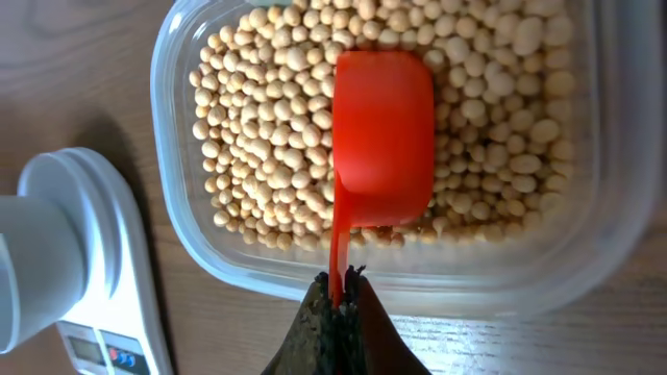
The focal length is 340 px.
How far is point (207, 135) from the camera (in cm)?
14.9
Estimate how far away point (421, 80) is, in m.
0.105
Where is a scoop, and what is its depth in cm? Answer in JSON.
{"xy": [383, 95], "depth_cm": 10.3}
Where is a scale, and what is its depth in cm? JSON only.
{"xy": [109, 328], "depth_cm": 29.1}
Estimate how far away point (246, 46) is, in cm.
13.6
